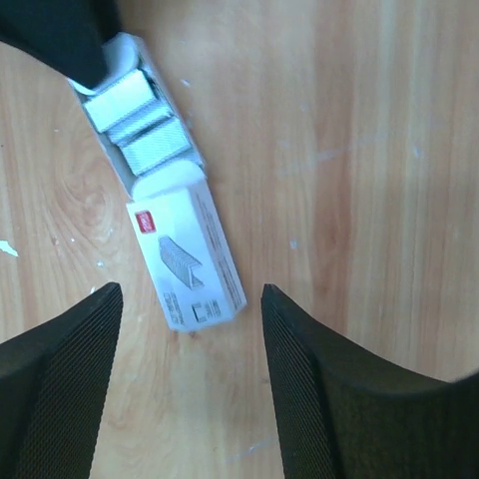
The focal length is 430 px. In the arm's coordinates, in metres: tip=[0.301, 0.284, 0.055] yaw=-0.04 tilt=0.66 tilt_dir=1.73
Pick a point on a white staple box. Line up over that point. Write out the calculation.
White staple box: pixel (151, 150)
Spot straight below the gripper: (198, 279)
Error right in the image ≈ -0.019 m
Error up in the image ≈ 0.047 m
Image right, in the arm's axes = (cos(yaw), sin(yaw)) = (cos(-0.04), sin(-0.04)) = (0.999, -0.040)
Image up, in the arm's axes = (-sin(yaw), cos(yaw)) = (0.040, 0.999)
Move = error right × image right + error up × image up = -0.019 × (0.999, -0.040) + 0.047 × (0.040, 0.999) = (-0.017, 0.048) m
Goal = tip + move = (0.301, 0.284) + (-0.017, 0.048) = (0.284, 0.332) m
Length of the move = √((-0.017)² + 0.048²) = 0.051 m
Already lined up (within 0.02 m)? 0.051 ≥ 0.02, so no
